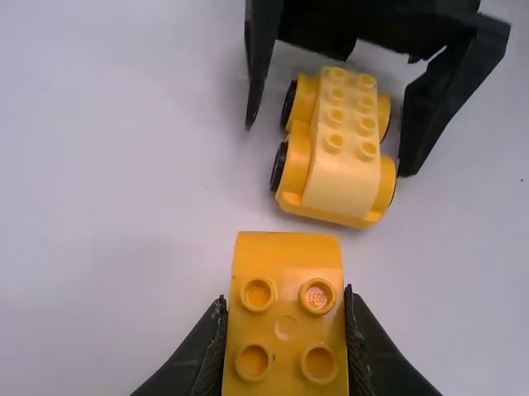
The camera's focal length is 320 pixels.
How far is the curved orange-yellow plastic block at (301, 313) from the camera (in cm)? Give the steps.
Actual size ≈ 3.1 cm
Opposite edges: (229, 313), (344, 313)
Size in pixels = 344 − 229 = 115 px
Depth = focal length × actual size / size in pixels = 320 × 3.1 / 115 = 8.6 cm
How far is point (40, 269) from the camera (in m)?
0.14
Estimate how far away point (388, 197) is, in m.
0.16
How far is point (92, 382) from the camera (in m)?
0.12
